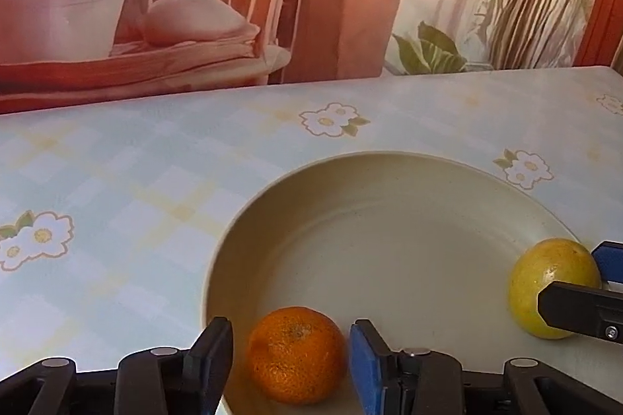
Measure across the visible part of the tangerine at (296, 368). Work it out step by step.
Physical size ≈ 3.6 cm
Opposite edges: (296, 306), (296, 404)
Size in pixels = 404 - 306 = 98 px
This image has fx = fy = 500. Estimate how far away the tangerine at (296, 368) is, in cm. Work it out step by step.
Distance = focal length × physical size / size in pixels = 500 × 3.6 / 98 = 18.4 cm
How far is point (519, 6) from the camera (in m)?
0.486
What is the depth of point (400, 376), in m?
0.107
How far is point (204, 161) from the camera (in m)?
0.282
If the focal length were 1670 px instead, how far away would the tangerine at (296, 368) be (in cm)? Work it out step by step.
Distance = focal length × physical size / size in pixels = 1670 × 3.6 / 98 = 61.3 cm
